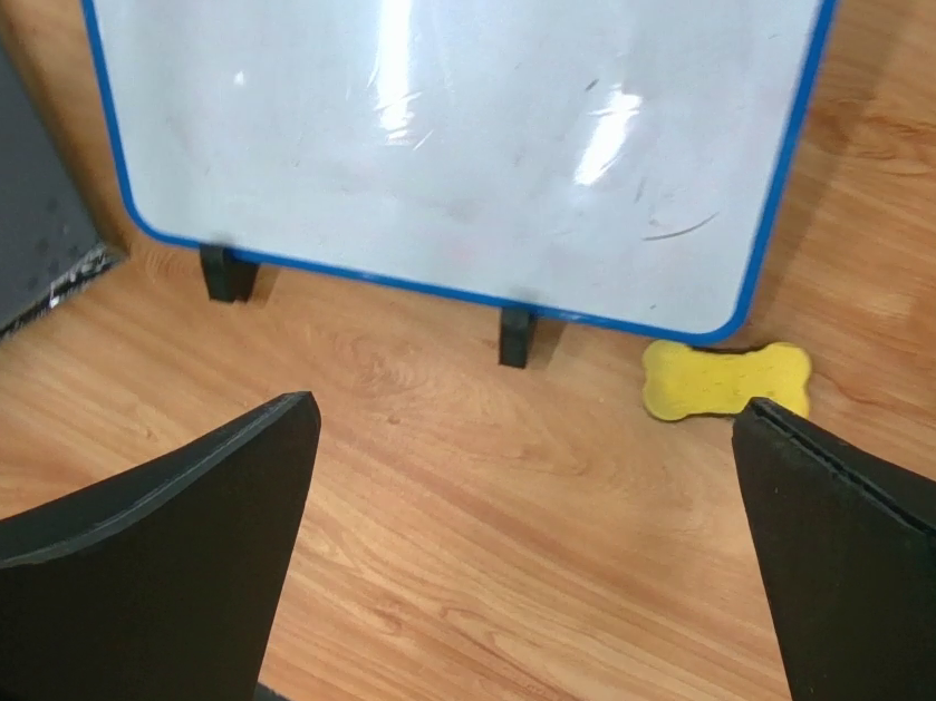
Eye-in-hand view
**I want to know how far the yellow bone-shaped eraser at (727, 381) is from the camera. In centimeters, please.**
~32.4 cm

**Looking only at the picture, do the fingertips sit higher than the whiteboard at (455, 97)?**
no

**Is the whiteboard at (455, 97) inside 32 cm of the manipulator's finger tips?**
yes

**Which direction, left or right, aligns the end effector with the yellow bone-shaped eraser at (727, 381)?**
right

